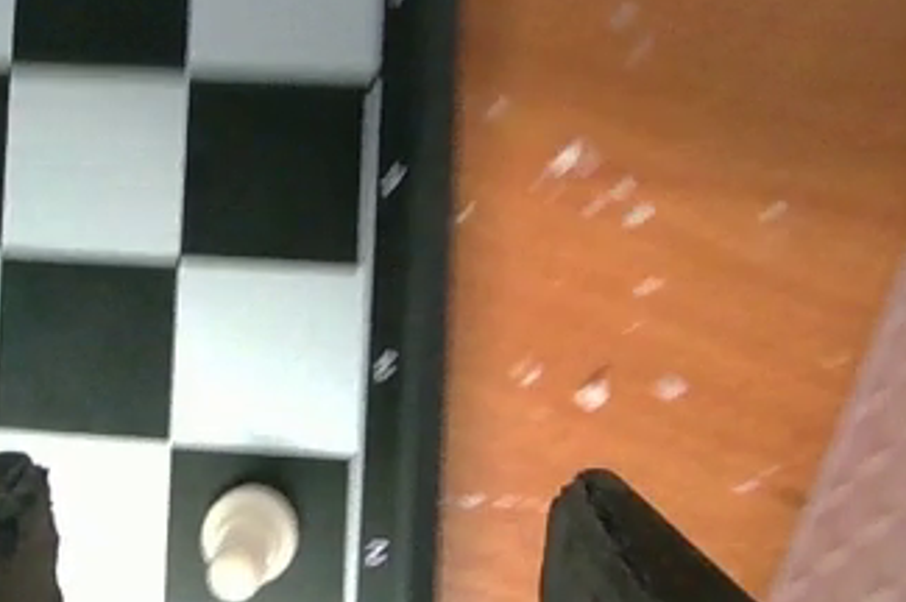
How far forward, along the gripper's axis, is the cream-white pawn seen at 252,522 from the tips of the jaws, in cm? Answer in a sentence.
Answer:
The axial distance from the jaws to the cream-white pawn seen at 252,522 is 6 cm.
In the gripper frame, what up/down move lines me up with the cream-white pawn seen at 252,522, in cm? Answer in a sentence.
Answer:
In gripper coordinates, the vertical correction needed to align with the cream-white pawn seen at 252,522 is 7 cm down.
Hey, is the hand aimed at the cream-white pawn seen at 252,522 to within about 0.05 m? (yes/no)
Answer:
no
